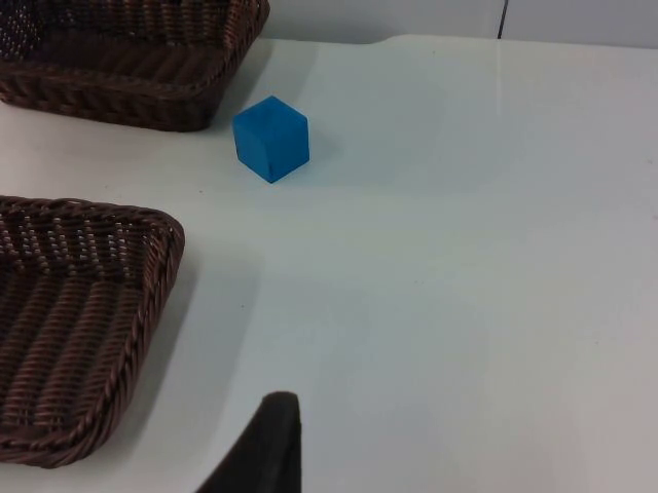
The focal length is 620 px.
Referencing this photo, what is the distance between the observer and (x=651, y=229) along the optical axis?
0.527 meters

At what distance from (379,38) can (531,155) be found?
0.855 ft

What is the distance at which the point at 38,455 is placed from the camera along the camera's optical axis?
34.8cm

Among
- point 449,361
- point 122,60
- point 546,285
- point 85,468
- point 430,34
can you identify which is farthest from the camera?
point 430,34

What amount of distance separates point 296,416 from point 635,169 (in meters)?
0.562

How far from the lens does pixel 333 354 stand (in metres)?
0.451

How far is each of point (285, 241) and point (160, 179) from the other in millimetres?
142

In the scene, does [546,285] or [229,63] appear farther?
[229,63]

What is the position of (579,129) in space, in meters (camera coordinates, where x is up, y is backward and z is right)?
(0.131, -0.616, 0.245)

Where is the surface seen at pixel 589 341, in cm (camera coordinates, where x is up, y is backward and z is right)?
(-5.6, -45.5, 18.9)

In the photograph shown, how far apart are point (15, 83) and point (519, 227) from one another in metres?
0.488

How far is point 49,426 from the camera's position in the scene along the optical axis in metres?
0.406

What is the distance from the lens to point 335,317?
47.3 centimetres

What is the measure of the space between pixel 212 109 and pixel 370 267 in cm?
23.3

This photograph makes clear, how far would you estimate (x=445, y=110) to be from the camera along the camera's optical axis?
25.22 inches

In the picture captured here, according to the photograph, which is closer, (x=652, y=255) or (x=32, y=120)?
(x=652, y=255)

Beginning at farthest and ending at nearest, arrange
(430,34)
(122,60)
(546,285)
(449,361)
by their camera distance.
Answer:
(430,34) > (122,60) > (546,285) > (449,361)

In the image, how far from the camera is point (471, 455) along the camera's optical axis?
0.401 meters

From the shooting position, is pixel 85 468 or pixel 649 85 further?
pixel 649 85

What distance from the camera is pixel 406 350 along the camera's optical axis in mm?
453

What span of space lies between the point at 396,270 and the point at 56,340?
25.9 centimetres

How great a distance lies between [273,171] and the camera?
1.846 feet

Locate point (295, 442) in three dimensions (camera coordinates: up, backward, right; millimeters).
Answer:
(-28, -98, -5)
